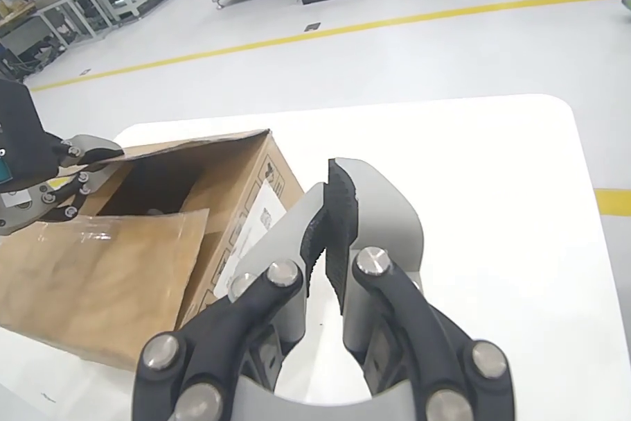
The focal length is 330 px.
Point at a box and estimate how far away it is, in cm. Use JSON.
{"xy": [154, 244], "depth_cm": 27.8}
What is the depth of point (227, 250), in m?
0.286
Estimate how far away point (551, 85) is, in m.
1.373
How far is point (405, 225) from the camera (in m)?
0.099
